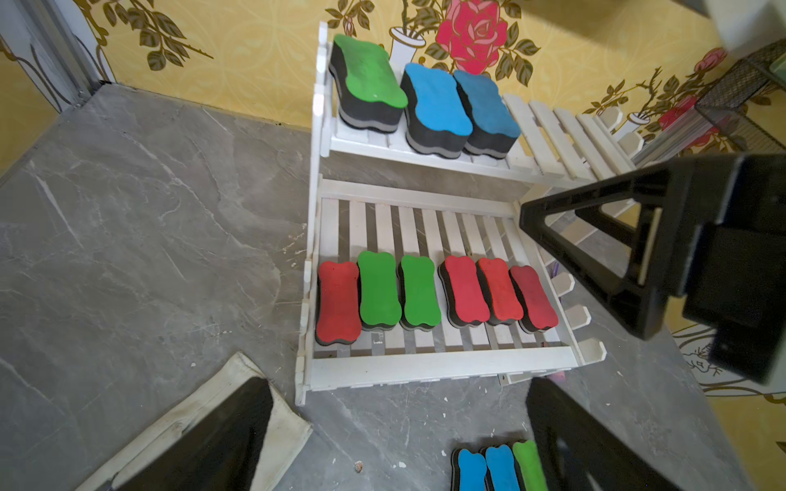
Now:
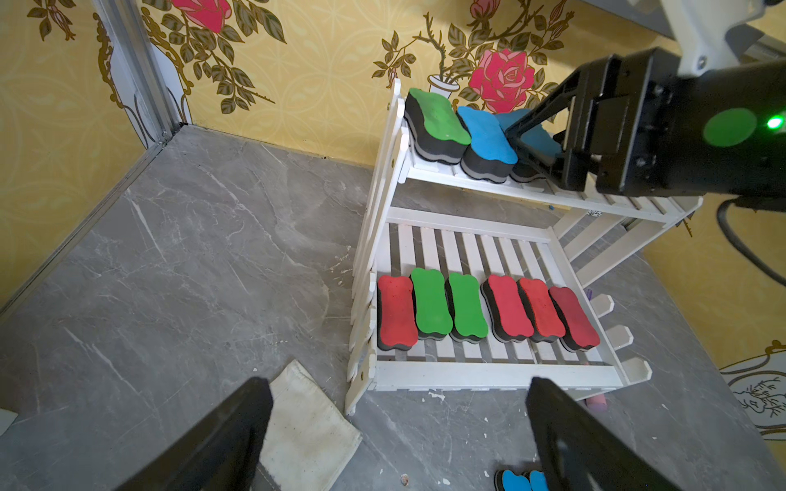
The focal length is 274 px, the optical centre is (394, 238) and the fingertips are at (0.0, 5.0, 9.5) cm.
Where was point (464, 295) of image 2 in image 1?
[417, 279]
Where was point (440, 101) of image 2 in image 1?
[375, 53]
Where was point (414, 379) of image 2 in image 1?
[355, 377]
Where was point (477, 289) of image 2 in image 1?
[433, 272]
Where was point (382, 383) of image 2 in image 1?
[317, 384]
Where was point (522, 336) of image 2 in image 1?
[478, 321]
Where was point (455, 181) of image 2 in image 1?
[389, 153]
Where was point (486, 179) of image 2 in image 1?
[435, 153]
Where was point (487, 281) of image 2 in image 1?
[444, 263]
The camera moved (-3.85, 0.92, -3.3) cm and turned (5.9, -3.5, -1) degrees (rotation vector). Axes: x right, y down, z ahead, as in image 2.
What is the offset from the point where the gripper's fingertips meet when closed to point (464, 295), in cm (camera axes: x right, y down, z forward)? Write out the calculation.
Same point in image 1: (417, 279)
Lens distortion: small
Without the rotation = (417, 279) rotated by (-5.9, 3.5, 1) degrees = (434, 309)
Shift in x = 434 - 464 = -30 px
Pixels from centre = 434 - 394 = 40 px
Depth = (focal length * move right - pixels from centre * move ahead) / shift = (274 * (-3.85) - 40 * (-3.3)) / (-30) = (-1054.9 - (-132)) / (-30) = -922.9 / (-30) = 30.8 cm
Right of the camera ~ 7.8 cm
Down from the camera ~ 5.9 cm
Offset = (right, down, depth) - fingertips = (7.8, 5.9, 30.8) - (0.0, 5.0, 9.5) = (7.8, 0.9, 21.3) cm
Would closing now pinch that exact spot? no
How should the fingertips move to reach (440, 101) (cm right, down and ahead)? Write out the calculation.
Same point in image 1: (375, 53)
Lens distortion: small
Without the rotation = (375, 53) rotated by (-5.9, 3.5, 1) degrees = (395, 92)
Shift in x = 395 - 440 = -45 px
Pixels from centre = 395 - 394 = 1 px
Depth = (focal length * move right - pixels from centre * move ahead) / shift = (274 * (-3.85) - 1 * (-3.3)) / (-45) = (-1054.9 - (-3.3)) / (-45) = -1051.6 / (-45) = 23.4 cm
Right of the camera ~ 3.9 cm
Down from the camera ~ -10.9 cm
Offset = (right, down, depth) - fingertips = (3.9, -10.9, 23.4) - (0.0, 5.0, 9.5) = (3.9, -15.9, 13.9) cm
Would closing now pinch that exact spot? no
